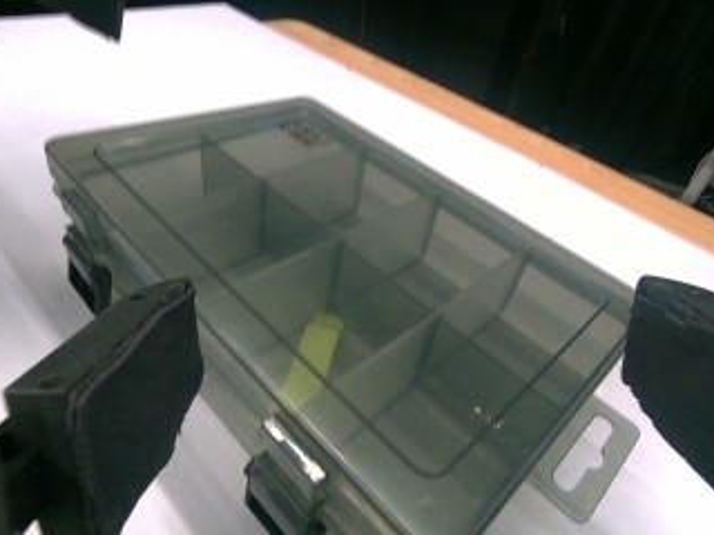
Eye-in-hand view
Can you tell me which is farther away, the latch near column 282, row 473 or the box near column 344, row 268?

Probably the box.

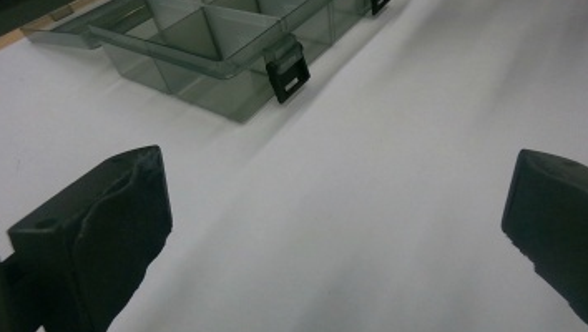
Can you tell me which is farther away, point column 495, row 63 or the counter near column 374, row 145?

Probably point column 495, row 63.

